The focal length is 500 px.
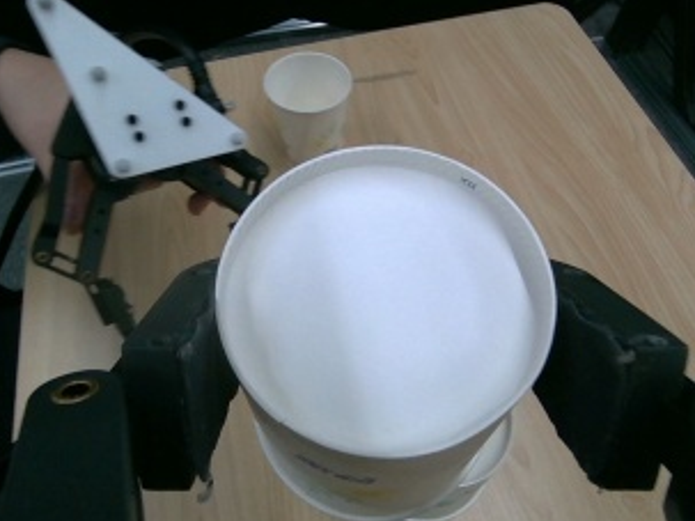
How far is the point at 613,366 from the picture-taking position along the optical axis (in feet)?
0.234

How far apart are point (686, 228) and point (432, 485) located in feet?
1.462

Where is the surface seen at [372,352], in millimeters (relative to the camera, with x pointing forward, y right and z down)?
(80, 4, 15)

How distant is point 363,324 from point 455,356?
0.051 feet

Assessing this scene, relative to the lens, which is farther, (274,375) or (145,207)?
(145,207)

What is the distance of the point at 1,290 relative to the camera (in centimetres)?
47.8

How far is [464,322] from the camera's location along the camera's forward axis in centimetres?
8.2

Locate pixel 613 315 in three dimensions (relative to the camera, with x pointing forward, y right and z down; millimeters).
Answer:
(78, 41, 9)

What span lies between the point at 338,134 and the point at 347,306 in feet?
1.227

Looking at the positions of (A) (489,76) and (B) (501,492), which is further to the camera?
(A) (489,76)

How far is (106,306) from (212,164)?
9.7 centimetres

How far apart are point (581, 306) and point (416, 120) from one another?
1.446 feet

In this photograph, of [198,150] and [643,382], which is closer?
[643,382]

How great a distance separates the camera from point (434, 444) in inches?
2.81

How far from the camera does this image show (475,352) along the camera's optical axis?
0.262ft

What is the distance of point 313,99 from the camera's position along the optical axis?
44.8 centimetres

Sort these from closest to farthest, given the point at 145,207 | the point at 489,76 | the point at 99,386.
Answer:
the point at 99,386
the point at 145,207
the point at 489,76

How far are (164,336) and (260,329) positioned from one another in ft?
0.055

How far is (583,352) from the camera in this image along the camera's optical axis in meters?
0.078

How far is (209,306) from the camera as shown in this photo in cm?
8.0

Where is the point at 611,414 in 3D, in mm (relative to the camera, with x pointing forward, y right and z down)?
(72, 38, 22)

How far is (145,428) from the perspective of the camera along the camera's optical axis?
0.070 metres

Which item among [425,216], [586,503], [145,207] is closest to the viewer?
[425,216]
